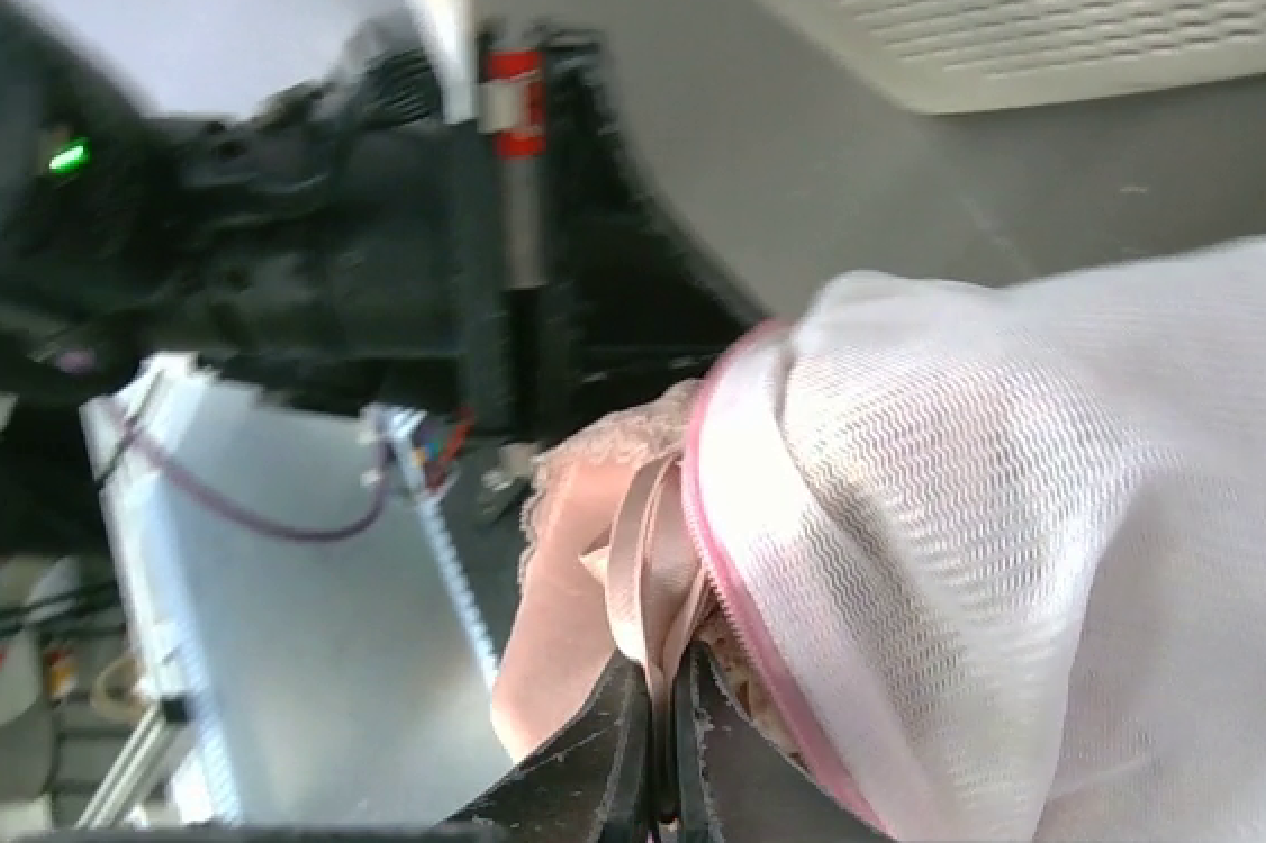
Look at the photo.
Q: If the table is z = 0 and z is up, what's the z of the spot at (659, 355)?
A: approximately 148mm
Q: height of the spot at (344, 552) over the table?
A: approximately 0mm
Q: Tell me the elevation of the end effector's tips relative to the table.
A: approximately 210mm
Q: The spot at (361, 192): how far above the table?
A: approximately 221mm
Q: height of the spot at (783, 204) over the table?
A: approximately 0mm
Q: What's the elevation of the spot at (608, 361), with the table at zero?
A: approximately 160mm
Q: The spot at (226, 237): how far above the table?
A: approximately 241mm
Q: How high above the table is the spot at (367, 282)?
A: approximately 217mm
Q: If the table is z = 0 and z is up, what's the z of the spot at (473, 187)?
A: approximately 212mm
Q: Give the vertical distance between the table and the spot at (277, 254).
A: approximately 232mm
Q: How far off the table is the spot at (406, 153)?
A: approximately 214mm
